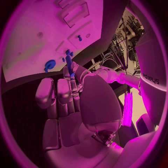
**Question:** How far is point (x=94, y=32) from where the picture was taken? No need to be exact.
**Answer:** 0.18 metres.

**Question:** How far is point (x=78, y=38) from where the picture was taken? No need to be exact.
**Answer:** 0.17 metres.

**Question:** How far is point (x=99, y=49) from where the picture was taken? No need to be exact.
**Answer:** 0.44 metres.

